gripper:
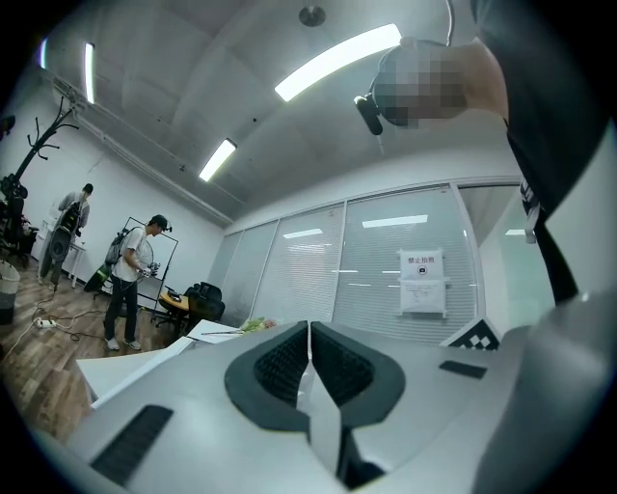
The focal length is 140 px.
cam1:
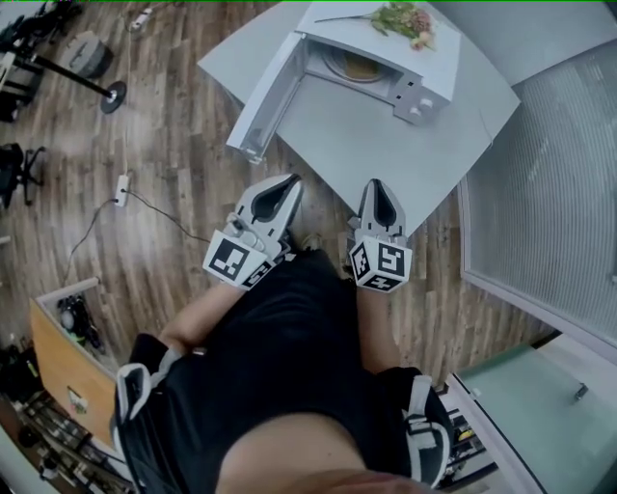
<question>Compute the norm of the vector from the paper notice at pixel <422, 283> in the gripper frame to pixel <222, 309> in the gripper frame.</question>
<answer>The distance separating the paper notice at pixel <422, 283> in the gripper frame and pixel <222, 309> in the gripper frame is roughly 7.0 feet.</answer>
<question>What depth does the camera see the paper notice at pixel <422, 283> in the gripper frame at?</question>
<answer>The camera is separated from the paper notice at pixel <422, 283> in the gripper frame by 3.1 feet.</answer>
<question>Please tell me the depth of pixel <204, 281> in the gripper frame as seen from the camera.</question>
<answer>From where the picture was taken, pixel <204, 281> in the gripper frame is about 11.2 feet away.</answer>
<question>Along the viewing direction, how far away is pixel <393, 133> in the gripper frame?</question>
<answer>The distance from the camera to pixel <393, 133> in the gripper frame comes out to 5.6 feet.</answer>
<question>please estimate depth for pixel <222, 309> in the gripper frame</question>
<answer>Pixel <222, 309> in the gripper frame lies at roughly 5.3 feet from the camera.</answer>
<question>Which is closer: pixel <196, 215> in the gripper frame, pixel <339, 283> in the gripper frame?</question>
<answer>Of pixel <196, 215> in the gripper frame and pixel <339, 283> in the gripper frame, the camera is closer to pixel <339, 283> in the gripper frame.</answer>
